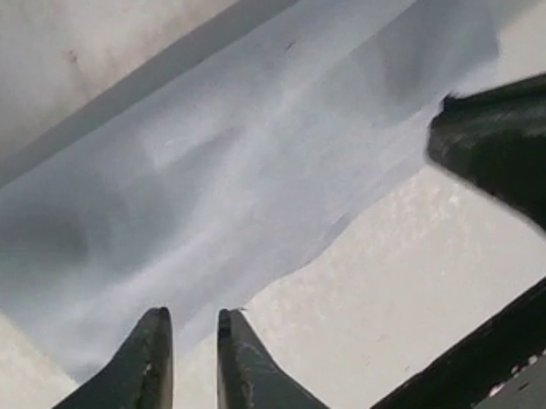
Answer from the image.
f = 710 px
I'm curious how long the cloth at pixel column 199, row 196 is. Use centimetres. No need to be exact. Write numbers in words. Fourteen centimetres.
Can you tell how far the cloth at pixel column 199, row 196 is from the camera (centimetres)? No need to be exact. Write numbers in words. Sixteen centimetres.
